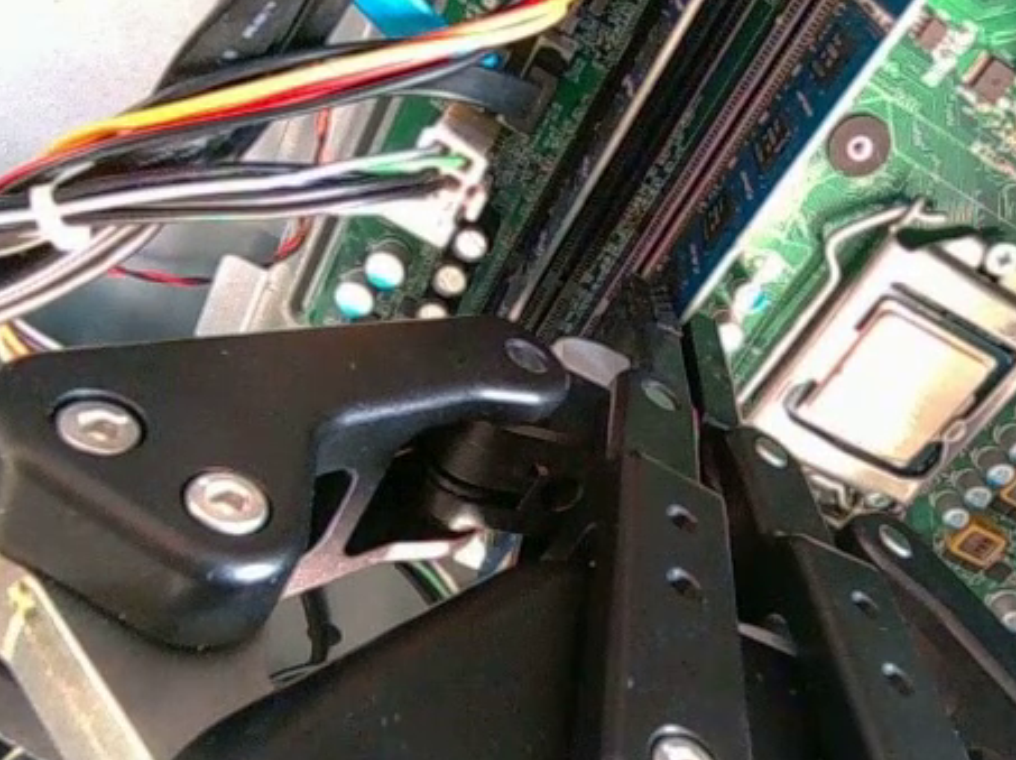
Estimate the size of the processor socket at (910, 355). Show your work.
True size ≈ 5.6 cm
Edges: (821, 474), (974, 272)
Size in pixels = sqrt((974 - 821)^2 + (474 - 272)^2) = 253 px
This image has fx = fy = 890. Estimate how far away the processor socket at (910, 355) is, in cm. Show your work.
Distance = focal length * true size / size in pixels = 890 * 5.6 / 253 = 19.7 cm
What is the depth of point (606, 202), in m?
0.170
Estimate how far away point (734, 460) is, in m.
0.126
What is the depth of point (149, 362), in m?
0.084
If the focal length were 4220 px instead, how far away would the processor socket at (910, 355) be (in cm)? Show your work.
Distance = focal length * true size / size in pixels = 4220 * 5.6 / 253 = 93.4 cm
